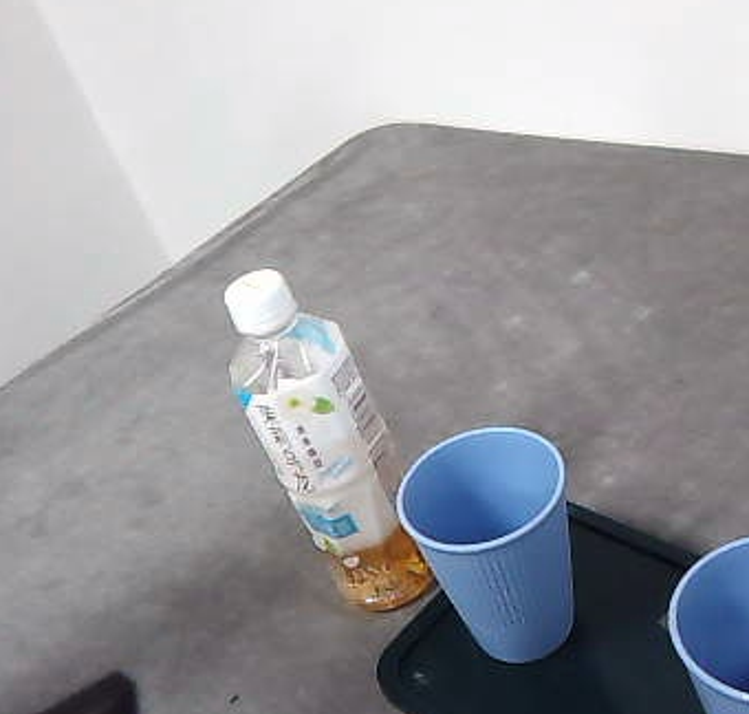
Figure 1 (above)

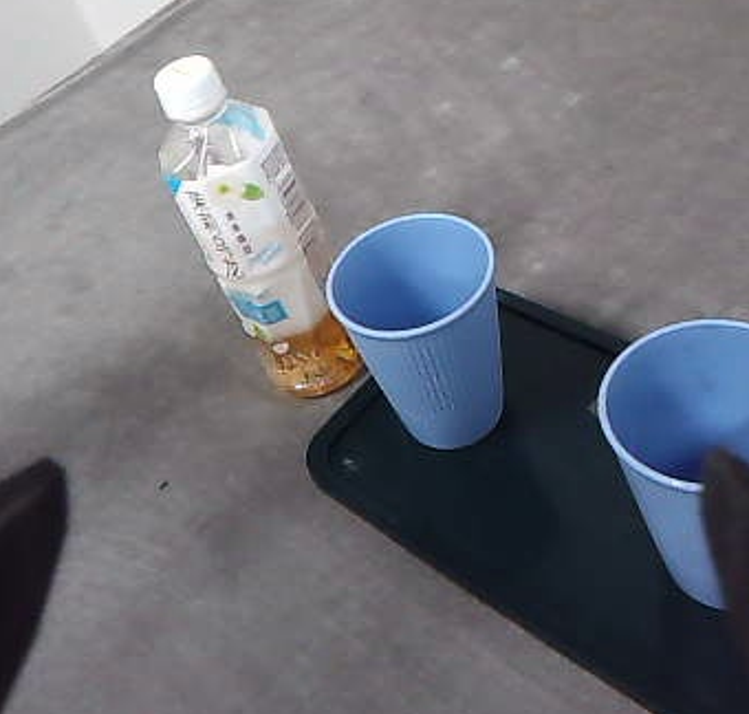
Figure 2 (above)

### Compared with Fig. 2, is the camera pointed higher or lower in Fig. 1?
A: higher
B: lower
A: higher

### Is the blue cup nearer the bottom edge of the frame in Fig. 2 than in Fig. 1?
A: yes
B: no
B: no

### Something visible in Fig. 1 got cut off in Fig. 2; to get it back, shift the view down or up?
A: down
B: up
B: up

